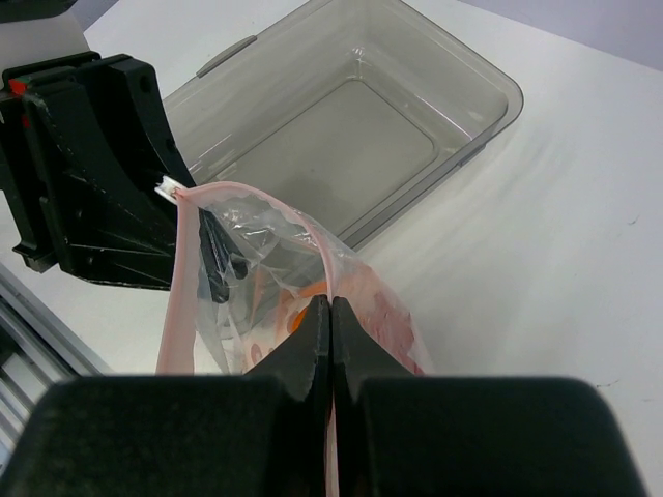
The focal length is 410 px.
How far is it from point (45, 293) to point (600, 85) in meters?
0.773

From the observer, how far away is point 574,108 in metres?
0.519

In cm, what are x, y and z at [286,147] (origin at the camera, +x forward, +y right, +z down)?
(54.9, -6.7, -14.3)

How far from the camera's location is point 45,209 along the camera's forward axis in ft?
0.632

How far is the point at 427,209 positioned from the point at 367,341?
41.2cm

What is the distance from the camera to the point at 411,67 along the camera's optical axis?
0.540 metres

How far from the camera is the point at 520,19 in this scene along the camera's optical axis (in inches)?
22.92

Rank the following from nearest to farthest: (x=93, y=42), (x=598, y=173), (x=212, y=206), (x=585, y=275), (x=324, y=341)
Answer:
(x=324, y=341), (x=212, y=206), (x=585, y=275), (x=598, y=173), (x=93, y=42)

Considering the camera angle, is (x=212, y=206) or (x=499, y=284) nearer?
(x=212, y=206)

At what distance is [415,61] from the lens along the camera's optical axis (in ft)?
1.735

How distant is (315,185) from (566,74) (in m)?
0.371

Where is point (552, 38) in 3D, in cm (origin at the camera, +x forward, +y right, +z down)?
(56.7, 30.7, -30.3)

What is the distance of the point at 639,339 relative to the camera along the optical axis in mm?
411

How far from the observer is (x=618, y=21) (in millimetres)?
511

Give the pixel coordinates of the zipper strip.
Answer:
[325, 252]

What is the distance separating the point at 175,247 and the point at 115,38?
67.0 cm

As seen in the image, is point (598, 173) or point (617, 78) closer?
point (598, 173)

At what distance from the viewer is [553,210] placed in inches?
18.60
